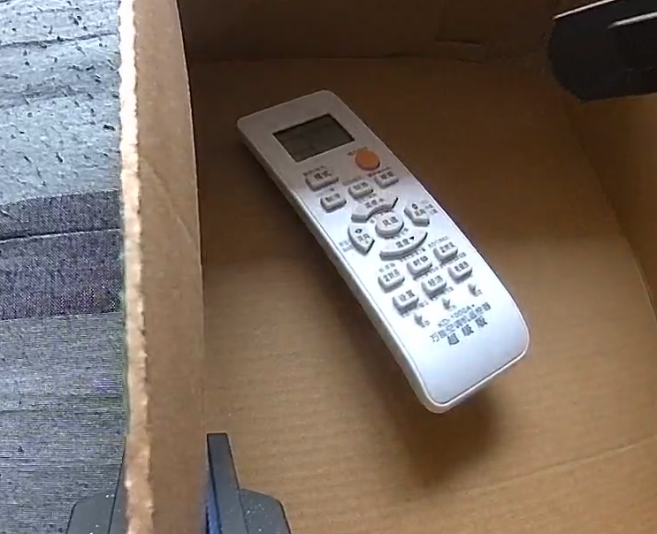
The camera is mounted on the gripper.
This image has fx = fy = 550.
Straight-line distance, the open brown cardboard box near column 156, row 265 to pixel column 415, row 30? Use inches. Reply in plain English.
Pixel column 415, row 30 lies at a distance from the open brown cardboard box near column 156, row 265 of about 9 in.
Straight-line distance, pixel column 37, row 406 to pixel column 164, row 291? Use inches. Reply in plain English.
Pixel column 164, row 291 lies at a distance from pixel column 37, row 406 of about 4 in.
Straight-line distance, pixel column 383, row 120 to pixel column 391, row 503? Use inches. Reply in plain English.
Pixel column 391, row 503 lies at a distance from pixel column 383, row 120 of about 6 in.
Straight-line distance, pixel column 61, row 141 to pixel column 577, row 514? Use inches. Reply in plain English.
Pixel column 577, row 514 lies at a distance from pixel column 61, row 141 of about 10 in.
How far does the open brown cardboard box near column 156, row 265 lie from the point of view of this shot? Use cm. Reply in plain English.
From the lens, the open brown cardboard box near column 156, row 265 is about 8 cm away.
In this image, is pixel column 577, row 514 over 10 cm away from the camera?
Yes.
